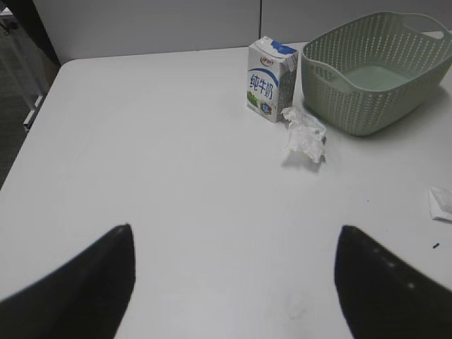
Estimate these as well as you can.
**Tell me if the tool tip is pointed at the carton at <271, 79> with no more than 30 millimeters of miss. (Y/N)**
N

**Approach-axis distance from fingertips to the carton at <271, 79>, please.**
Along the gripper's pointing direction, the carton at <271, 79> lies ahead of the fingertips by 400 millimeters.

